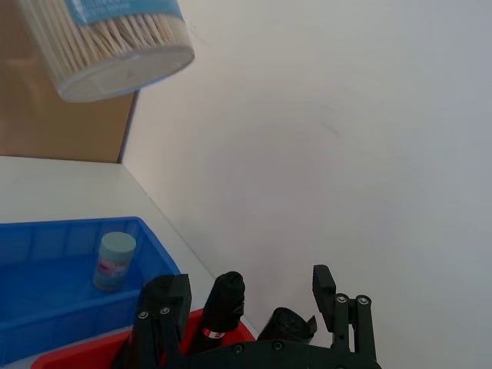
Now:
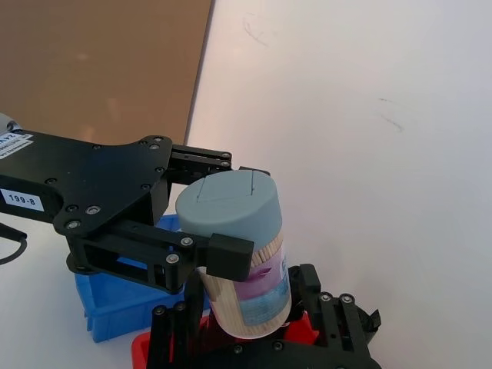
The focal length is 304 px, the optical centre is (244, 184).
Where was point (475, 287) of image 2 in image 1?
[403, 289]
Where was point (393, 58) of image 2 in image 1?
[333, 68]
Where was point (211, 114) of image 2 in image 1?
[153, 116]
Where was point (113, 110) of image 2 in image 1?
[39, 102]
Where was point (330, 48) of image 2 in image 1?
[276, 54]
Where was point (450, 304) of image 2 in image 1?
[382, 307]
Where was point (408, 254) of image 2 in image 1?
[344, 259]
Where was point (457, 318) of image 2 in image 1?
[388, 321]
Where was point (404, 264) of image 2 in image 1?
[340, 269]
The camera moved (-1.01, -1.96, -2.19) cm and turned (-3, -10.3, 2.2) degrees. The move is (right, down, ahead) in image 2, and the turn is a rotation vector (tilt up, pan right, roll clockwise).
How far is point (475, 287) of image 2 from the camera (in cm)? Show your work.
In image 1: (403, 289)
Lens distortion: small
Corrected for the turn = (403, 289) rotated by (3, 10.3, -2.2) degrees = (481, 275)
Disparity in y = 275 − 287 = -12 px
Pixels from centre = 275 − 184 = 91 px
Depth = (focal length × move down − pixels from centre × move ahead) ÷ disparity = (304 × (-1.96) − 91 × (-2.19)) ÷ (-12) = (-595.84 − (-199.29)) ÷ (-12) = -396.55 ÷ (-12) = 33.0 cm
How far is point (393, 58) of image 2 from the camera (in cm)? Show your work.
In image 1: (333, 68)
Lens distortion: small
Corrected for the turn = (333, 68) rotated by (3, 10.3, -2.2) degrees = (394, 35)
Disparity in y = 35 − 58 = -23 px
Pixels from centre = 35 − 184 = -149 px
Depth = (focal length × move down − pixels from centre × move ahead) ÷ disparity = (304 × (-1.96) − (-149) × (-2.19)) ÷ (-23) = (-595.84 − 326.31) ÷ (-23) = -922.15 ÷ (-23) = 40.1 cm
